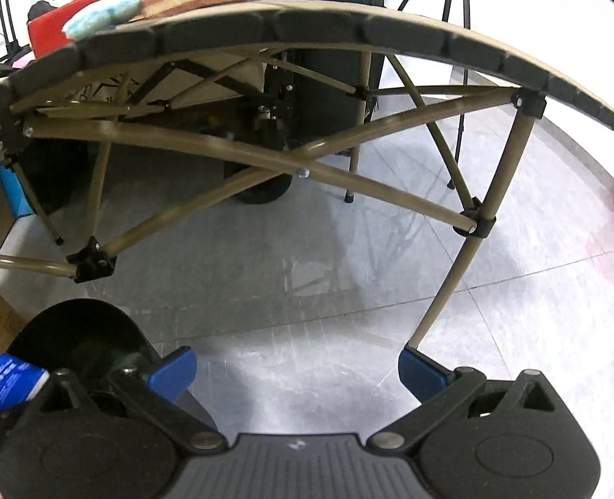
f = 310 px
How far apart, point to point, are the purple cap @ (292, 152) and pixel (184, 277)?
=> I can't see the purple cap here.
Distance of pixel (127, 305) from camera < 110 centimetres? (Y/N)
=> Y
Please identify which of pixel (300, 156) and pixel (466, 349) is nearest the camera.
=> Pixel (300, 156) is closer.
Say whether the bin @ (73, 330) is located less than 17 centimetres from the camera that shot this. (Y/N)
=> N
